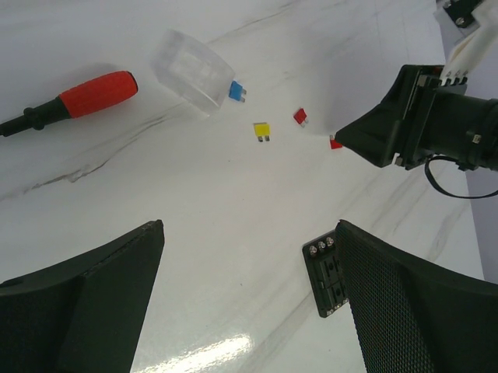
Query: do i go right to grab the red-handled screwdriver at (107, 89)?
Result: no
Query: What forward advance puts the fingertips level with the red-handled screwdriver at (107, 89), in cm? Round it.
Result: 12
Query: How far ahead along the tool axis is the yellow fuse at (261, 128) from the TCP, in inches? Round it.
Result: 7
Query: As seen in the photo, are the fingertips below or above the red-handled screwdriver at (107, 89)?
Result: below
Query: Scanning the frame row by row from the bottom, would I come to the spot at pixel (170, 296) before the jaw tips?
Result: yes
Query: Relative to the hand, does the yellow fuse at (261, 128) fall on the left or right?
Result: right
